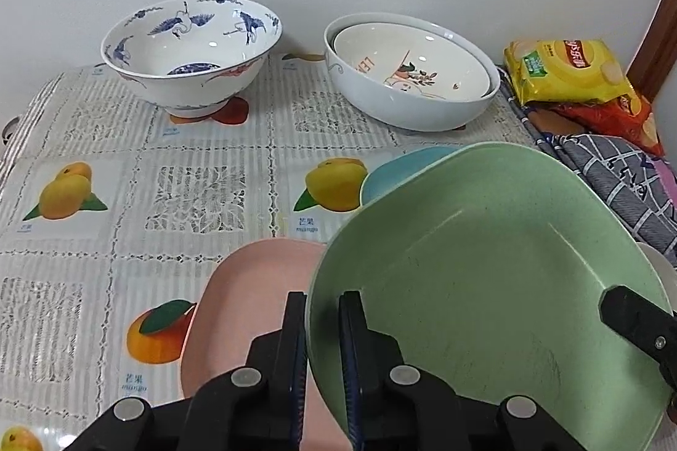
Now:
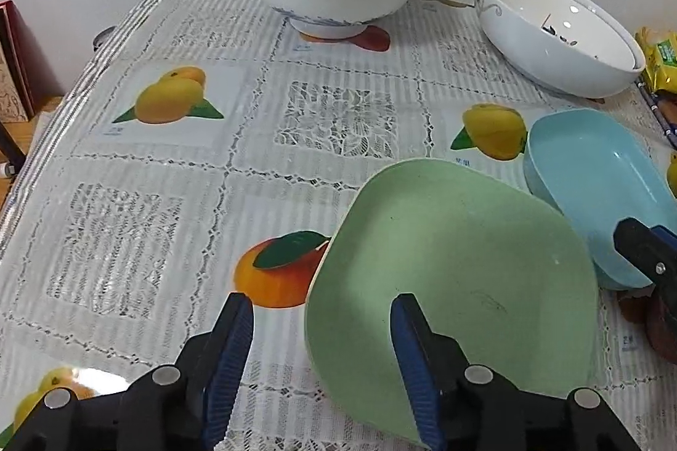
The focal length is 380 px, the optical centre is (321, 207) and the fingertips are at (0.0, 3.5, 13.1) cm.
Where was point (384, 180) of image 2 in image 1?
[232, 261]
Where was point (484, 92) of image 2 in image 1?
[333, 147]
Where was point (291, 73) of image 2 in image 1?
[160, 159]
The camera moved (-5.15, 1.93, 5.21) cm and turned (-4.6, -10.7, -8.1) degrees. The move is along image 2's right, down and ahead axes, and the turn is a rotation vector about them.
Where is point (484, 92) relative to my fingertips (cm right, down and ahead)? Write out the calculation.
In image 1: (333, 147)
Lens distortion: too large to triangulate
Depth ≈ 29.0 cm
Right of the camera ≈ 13.8 cm
Down from the camera ≈ -9.8 cm
From the fingertips = (right, down, depth) - fingertips = (13.8, -9.8, 29.0) - (0.0, 3.5, 13.1) = (13.8, -13.3, 15.9) cm
Would closing now pinch that exact spot? no
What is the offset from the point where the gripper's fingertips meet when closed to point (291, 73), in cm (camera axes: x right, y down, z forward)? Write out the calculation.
In image 1: (160, 159)
Lens distortion: too large to triangulate
Depth ≈ 28.5 cm
Right of the camera ≈ -2.4 cm
Down from the camera ≈ -10.6 cm
From the fingertips = (right, down, depth) - fingertips = (-2.4, -10.6, 28.5) - (0.0, 3.5, 13.1) = (-2.4, -14.1, 15.4) cm
Would closing now pinch that exact spot? no
